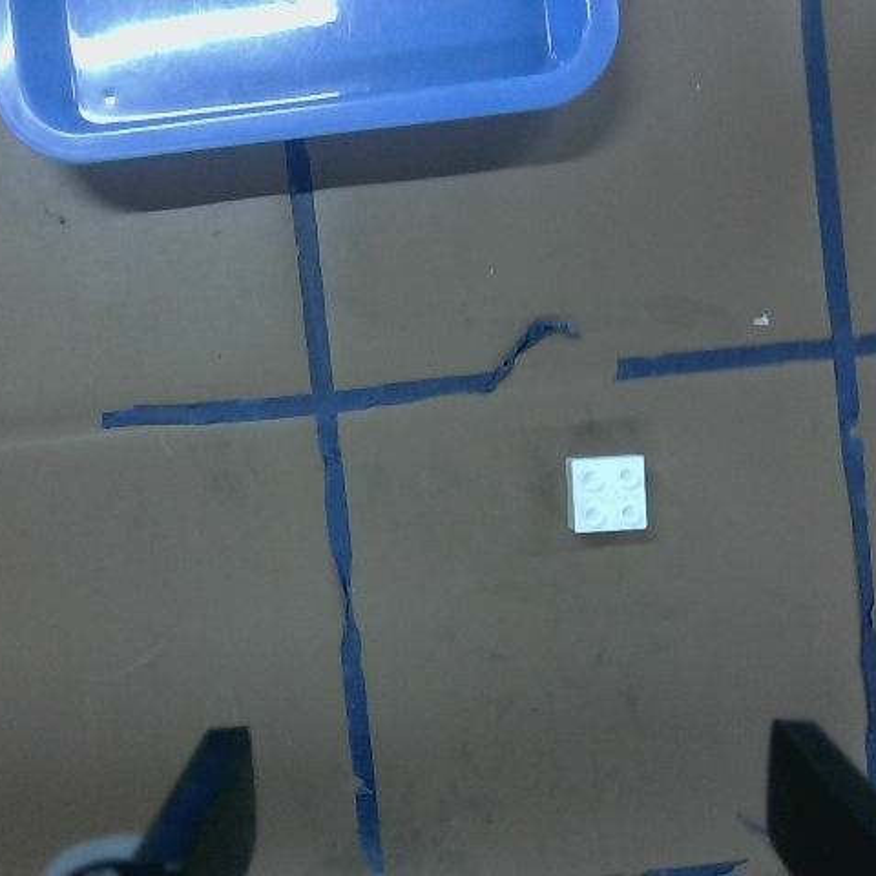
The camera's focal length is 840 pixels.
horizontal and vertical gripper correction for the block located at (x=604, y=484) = 5.7 centimeters right; 1.9 centimeters up.
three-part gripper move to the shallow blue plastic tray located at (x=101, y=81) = 16.8 centimeters left; 19.8 centimeters up; 24.0 centimeters forward.
